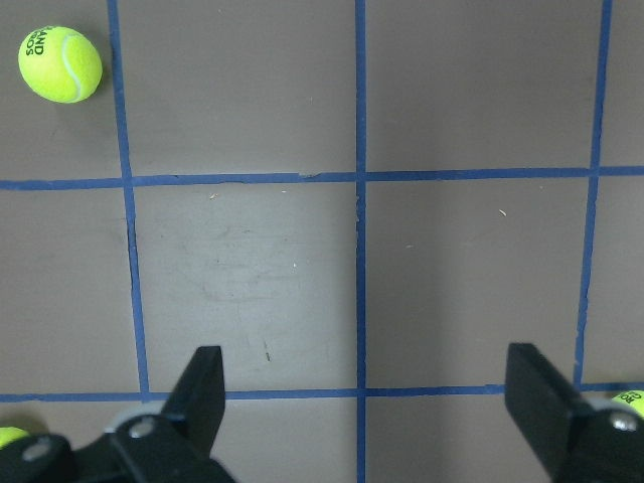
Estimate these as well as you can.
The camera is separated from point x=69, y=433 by 20.8 inches.
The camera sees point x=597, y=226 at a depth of 19.4 inches.
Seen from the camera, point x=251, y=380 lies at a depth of 20.5 inches.
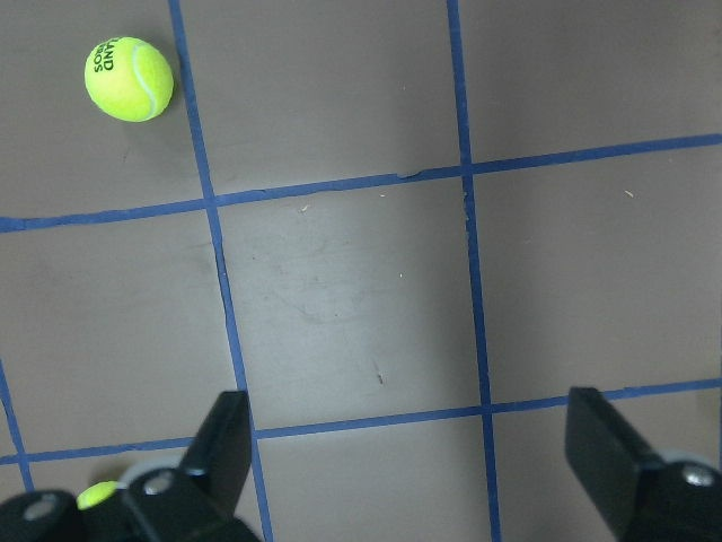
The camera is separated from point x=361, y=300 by 20.0 inches.
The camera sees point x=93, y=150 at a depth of 18.9 inches.
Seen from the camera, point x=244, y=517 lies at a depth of 21.9 inches.
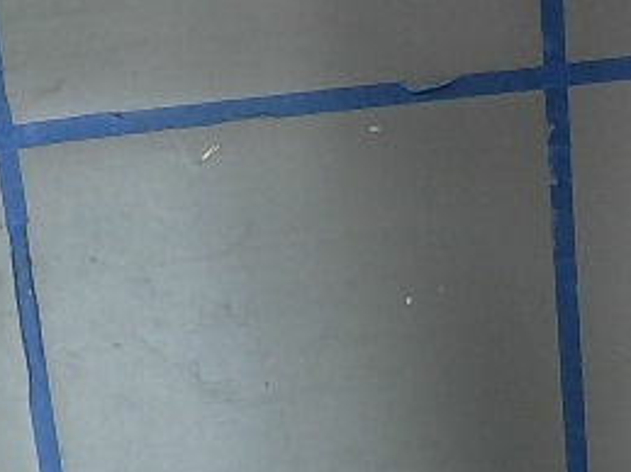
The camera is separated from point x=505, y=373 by 20.3 inches.
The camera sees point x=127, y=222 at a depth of 19.6 inches.
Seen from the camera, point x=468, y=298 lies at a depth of 20.1 inches.
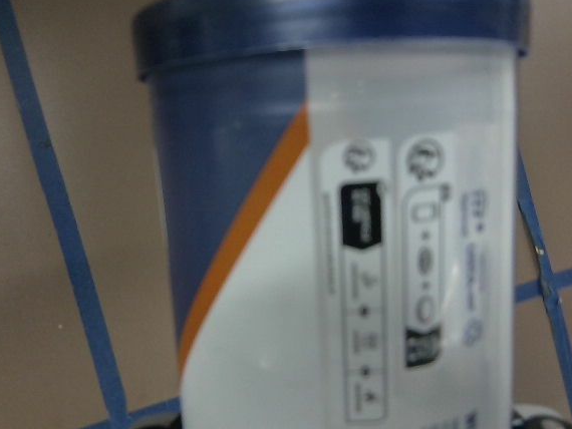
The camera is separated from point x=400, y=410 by 3.1 inches.
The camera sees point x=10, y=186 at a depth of 9.0 inches.
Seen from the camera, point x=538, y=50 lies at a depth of 10.6 inches.
